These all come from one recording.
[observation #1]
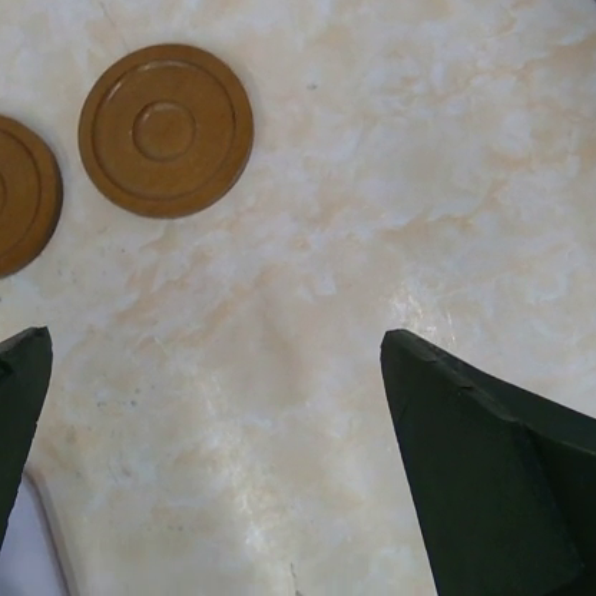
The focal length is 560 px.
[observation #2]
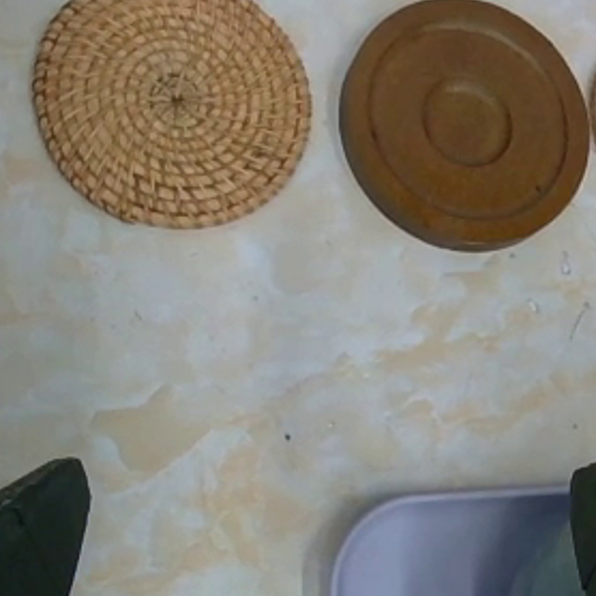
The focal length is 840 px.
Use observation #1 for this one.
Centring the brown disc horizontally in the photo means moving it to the right.
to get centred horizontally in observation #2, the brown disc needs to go left.
